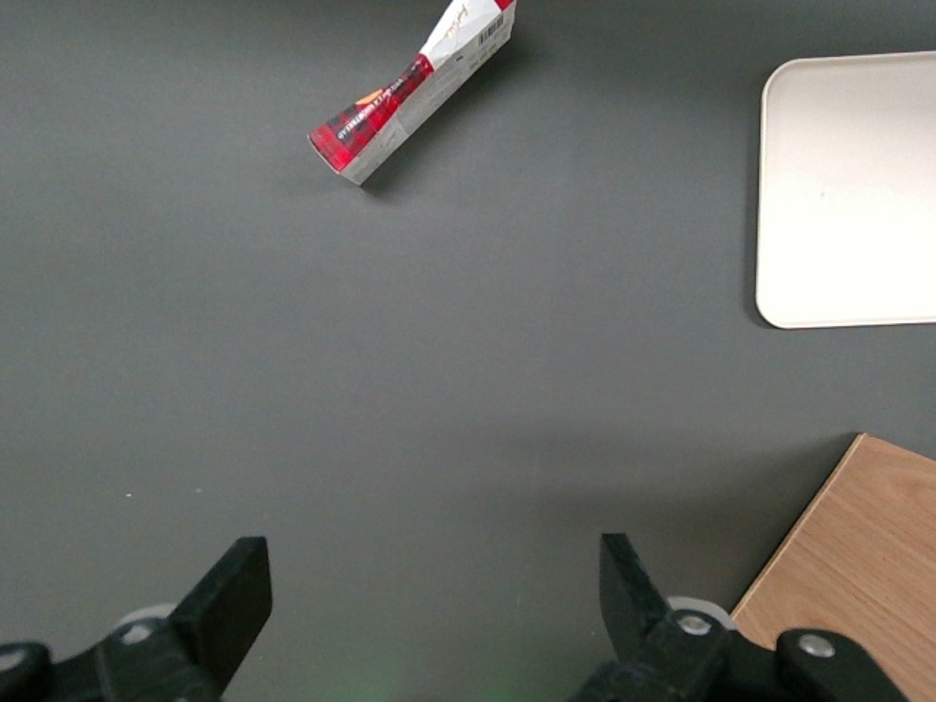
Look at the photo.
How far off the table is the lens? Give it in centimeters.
61
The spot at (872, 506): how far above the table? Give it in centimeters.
8
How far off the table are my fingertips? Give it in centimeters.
45
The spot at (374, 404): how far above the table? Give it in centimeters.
0
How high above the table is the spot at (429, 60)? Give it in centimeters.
11
